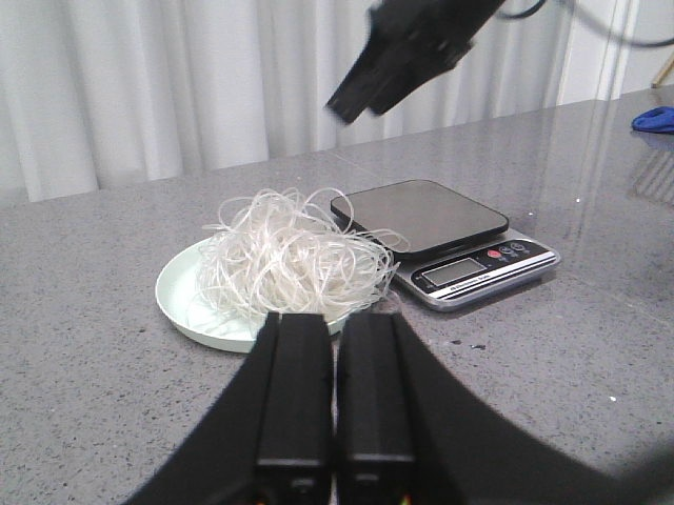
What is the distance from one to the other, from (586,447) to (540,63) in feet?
2.922

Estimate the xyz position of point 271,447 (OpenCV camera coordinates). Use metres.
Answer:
(-0.009, 0.031, 0.074)

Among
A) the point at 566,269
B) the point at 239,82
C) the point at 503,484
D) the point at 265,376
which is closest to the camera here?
the point at 503,484

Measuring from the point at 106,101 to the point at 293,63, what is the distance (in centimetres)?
27.3

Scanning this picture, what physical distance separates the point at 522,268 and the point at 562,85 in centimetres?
77.1

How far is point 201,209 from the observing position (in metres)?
0.623

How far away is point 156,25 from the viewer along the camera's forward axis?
0.649 metres

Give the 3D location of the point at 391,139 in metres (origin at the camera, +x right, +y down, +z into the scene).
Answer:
(0.092, -0.155, 0.889)

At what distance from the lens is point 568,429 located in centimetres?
31.1

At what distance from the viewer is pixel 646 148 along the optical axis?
2.652 ft

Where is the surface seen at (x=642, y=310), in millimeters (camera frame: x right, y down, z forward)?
(246, 66, 421)

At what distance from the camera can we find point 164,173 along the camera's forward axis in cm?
72.5

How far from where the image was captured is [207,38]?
2.320ft

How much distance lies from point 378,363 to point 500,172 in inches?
26.65

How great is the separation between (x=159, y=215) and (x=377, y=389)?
565 mm

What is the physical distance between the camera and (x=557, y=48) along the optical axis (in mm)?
1029

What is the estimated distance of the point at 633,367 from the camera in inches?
14.13

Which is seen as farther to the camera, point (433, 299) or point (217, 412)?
point (433, 299)

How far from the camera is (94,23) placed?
2.089 feet

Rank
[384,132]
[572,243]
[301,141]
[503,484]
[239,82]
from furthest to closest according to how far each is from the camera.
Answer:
[384,132] > [301,141] > [239,82] > [572,243] > [503,484]

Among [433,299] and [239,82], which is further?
[239,82]

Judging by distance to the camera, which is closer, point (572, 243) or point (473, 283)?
point (473, 283)

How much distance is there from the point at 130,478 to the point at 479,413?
0.886ft
